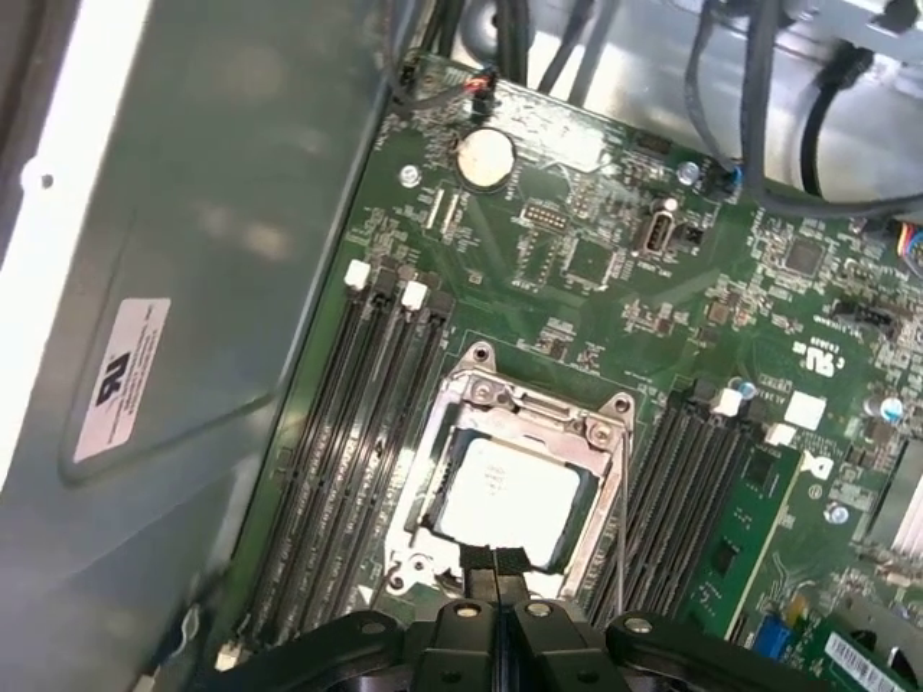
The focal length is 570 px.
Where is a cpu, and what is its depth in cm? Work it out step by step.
Location: (504, 498)
Endpoints: (451, 482), (565, 523)
Size in pixels = √((565 - 451)² + (523 - 482)²) = 121 px
True size ≈ 4.5 cm
Depth = focal length × true size / size in pixels = 570 × 4.5 / 121 = 21.2 cm
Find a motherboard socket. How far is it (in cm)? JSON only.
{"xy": [537, 402], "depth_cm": 21.0}
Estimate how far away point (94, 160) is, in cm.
6.3
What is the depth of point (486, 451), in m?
0.210
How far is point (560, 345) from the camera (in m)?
0.214
